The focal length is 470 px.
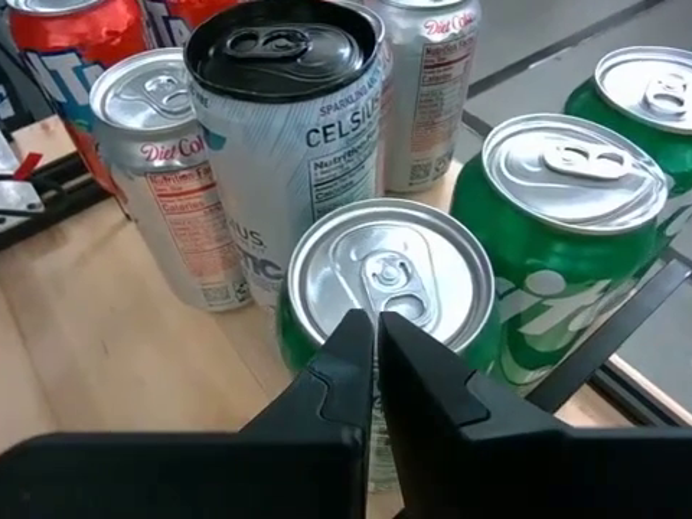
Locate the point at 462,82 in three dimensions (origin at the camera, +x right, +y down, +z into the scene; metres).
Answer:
(0.062, -0.094, 0.247)

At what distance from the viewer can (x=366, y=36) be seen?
13.2cm

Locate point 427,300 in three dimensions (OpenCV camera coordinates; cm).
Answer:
(2.1, 1.0, 12.0)

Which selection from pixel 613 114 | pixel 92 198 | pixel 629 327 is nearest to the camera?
pixel 613 114

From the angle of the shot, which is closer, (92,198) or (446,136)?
(446,136)

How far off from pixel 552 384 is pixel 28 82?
182.6 centimetres

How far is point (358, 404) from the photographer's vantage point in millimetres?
65

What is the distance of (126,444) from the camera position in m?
0.034

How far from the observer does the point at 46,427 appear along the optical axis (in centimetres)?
36.2

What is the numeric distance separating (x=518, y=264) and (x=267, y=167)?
0.082m

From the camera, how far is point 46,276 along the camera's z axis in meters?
0.446

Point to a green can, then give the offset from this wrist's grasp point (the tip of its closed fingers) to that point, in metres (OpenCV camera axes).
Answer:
(388, 289), offset (0.002, -0.010, 0.012)

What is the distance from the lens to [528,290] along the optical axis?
15.1 centimetres

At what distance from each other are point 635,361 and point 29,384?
4.596ft

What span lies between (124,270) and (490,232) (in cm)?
40.0

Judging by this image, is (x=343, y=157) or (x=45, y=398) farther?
(x=45, y=398)

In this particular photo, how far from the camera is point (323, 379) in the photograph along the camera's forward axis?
0.234 ft

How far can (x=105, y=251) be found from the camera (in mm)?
463
